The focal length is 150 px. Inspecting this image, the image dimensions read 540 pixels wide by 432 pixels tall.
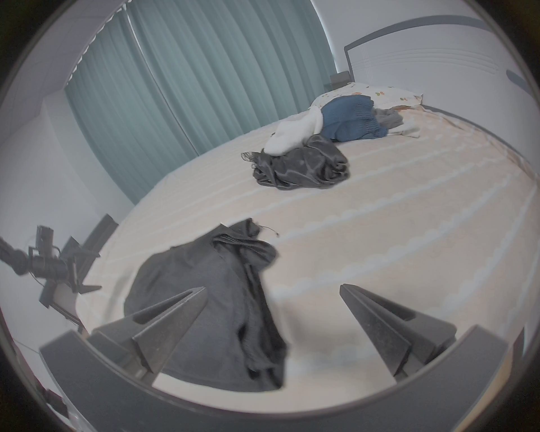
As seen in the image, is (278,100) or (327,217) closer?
(327,217)

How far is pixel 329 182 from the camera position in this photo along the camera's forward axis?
24.1 centimetres

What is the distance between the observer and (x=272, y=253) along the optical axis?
0.18 m

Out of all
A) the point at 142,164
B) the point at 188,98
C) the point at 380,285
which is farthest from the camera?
the point at 142,164

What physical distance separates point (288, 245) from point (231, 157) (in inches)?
23.90

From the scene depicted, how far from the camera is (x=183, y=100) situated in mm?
1104

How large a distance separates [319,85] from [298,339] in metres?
1.80

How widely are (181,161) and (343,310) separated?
6.554 feet

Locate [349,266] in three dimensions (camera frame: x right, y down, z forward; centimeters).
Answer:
(8.7, 5.5, 14.2)

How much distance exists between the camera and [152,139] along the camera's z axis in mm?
1318

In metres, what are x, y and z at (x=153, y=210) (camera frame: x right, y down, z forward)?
(-0.563, -0.030, 0.595)

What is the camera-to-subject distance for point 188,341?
12.6 centimetres

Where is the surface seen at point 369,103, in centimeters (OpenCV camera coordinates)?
(26.2, -29.7, 27.5)

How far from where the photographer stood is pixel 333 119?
0.30m

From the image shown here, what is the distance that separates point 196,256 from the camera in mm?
218

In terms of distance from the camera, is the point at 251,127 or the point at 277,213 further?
the point at 251,127

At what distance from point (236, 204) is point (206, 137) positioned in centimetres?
150.0

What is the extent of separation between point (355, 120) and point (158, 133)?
1.92 metres

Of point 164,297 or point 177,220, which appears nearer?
point 164,297

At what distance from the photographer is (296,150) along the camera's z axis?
0.28m

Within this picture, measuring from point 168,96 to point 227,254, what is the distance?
71.88 inches

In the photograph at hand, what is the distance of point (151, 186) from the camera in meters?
1.75

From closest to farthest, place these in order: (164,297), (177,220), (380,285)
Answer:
(380,285)
(164,297)
(177,220)
